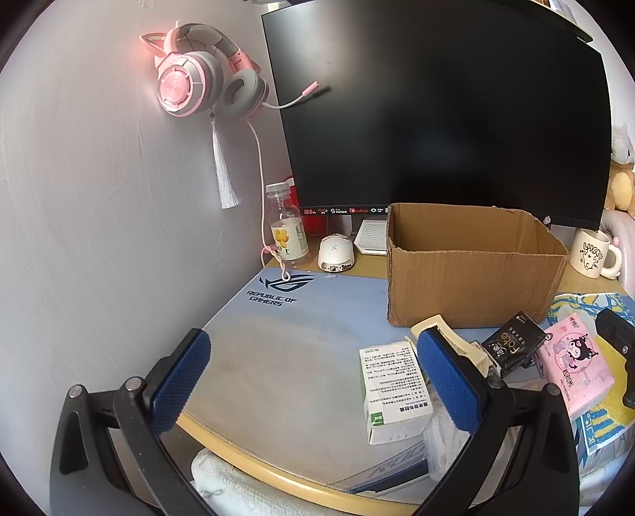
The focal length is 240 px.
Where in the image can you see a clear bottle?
(288, 226)

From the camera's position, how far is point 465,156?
10.97 inches

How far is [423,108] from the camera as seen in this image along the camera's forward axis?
26.1 cm

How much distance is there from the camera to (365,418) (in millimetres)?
175

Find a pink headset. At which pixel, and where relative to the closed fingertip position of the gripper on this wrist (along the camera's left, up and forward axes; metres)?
[199, 76], offset (0.139, 0.258, 0.078)

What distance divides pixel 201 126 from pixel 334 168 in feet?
0.74

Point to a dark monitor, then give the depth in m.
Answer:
(437, 111), 0.257 m

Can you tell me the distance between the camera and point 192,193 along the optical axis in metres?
0.33

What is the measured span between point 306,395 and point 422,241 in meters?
0.28

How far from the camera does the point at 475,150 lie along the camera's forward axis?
267mm

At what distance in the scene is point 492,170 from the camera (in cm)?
27.2

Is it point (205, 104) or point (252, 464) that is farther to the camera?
point (205, 104)

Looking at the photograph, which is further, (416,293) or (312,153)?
(312,153)

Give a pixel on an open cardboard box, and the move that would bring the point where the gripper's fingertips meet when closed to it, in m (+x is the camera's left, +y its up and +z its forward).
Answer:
[472, 266], offset (-0.153, 0.029, 0.070)

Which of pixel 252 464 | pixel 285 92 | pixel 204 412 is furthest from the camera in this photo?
pixel 285 92

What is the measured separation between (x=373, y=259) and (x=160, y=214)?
1.156 ft

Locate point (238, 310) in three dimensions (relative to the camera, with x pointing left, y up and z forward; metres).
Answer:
(0.113, -0.074, 0.350)

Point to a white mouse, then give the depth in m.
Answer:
[335,252], 0.412 m

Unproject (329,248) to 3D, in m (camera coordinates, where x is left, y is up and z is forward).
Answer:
(-0.026, 0.020, 0.421)

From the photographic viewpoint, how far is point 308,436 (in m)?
0.17

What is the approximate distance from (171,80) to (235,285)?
362 millimetres

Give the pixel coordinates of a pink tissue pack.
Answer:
[576, 367]

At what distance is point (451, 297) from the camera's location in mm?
226
